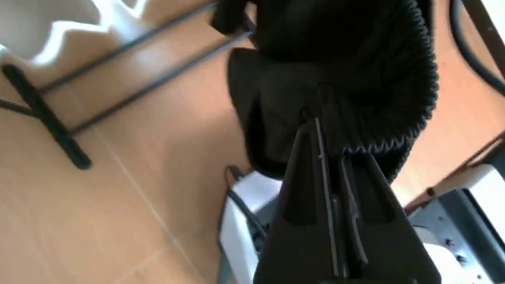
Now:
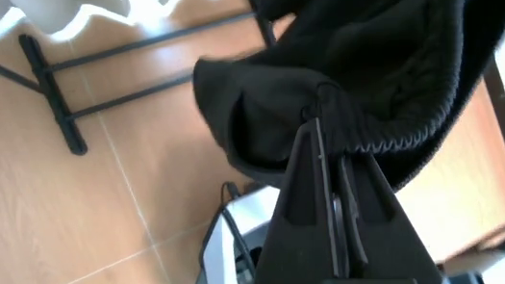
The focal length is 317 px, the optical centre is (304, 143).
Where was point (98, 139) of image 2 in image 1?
[99, 150]
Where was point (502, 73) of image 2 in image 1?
[487, 7]
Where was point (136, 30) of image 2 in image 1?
[111, 37]
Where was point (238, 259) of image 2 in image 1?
[254, 237]
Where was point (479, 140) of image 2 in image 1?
[475, 79]
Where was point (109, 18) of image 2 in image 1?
[83, 31]
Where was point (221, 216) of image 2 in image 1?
[229, 198]
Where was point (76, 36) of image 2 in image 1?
[55, 55]
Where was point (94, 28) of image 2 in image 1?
[71, 44]
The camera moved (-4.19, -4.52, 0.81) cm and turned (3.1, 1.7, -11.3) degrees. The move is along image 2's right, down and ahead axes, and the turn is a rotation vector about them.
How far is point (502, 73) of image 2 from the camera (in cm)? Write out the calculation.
Same point in image 1: (487, 7)
Lens distortion: small
Without the rotation = (487, 7) rotated by (-3.1, -1.7, 11.3) degrees = (492, 65)
Shift in x = 492 - 502 = -10 px
Pixels from centre = 492 - 304 = 188 px
Depth = (focal length * move right - pixels from centre * move ahead) / shift = (317 * (-4.19) - 188 * 0.81) / (-10) = (-1328.23 - 152.28) / (-10) = -1480.51 / (-10) = 148.1 cm
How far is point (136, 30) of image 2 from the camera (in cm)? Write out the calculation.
Same point in image 1: (111, 37)
Lens distortion: small
Without the rotation = (111, 37) rotated by (-3.1, -1.7, 11.3) degrees = (125, 18)
Shift in y = 18 - 30 = -12 px
Pixels from centre = 18 - 143 = -125 px
Depth = (focal length * move down - pixels from centre * move ahead) / shift = (317 * (-4.52) - (-125) * 0.81) / (-12) = (-1432.84 - (-101.25)) / (-12) = -1331.59 / (-12) = 111.0 cm
